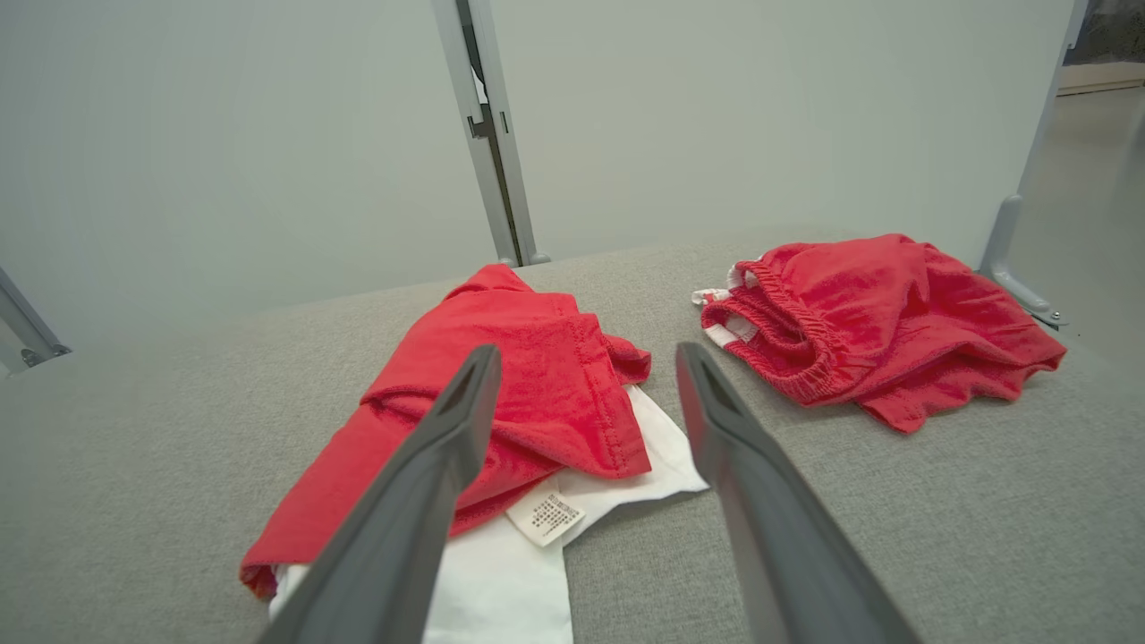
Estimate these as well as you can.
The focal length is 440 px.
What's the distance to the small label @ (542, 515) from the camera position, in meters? 0.211 m.
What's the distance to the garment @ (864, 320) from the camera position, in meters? 0.255 m.
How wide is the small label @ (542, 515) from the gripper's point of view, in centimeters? 2.5 cm wide.
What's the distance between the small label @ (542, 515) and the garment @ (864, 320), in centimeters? They're about 21.2 cm apart.
